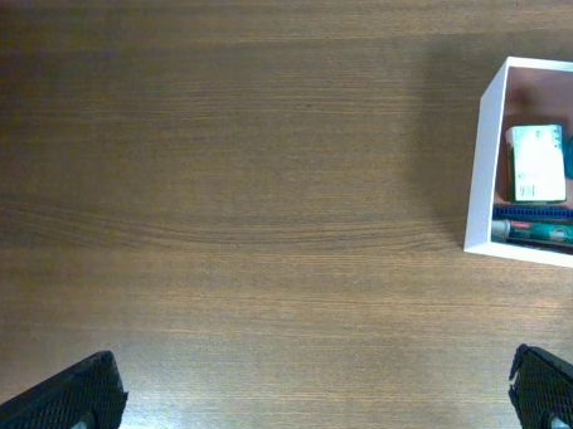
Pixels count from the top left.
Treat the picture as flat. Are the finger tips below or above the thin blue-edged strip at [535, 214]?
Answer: below
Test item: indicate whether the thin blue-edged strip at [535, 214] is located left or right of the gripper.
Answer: right
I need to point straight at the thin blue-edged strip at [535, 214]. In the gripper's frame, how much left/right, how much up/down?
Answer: 240 millimeters right / 119 millimeters down
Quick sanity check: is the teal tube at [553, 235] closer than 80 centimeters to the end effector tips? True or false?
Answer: true
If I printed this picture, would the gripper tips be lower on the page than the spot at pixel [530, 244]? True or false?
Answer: true
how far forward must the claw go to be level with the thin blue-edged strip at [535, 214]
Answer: 353 millimeters
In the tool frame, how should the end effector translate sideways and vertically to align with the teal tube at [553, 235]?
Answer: 251 millimeters right / 133 millimeters down
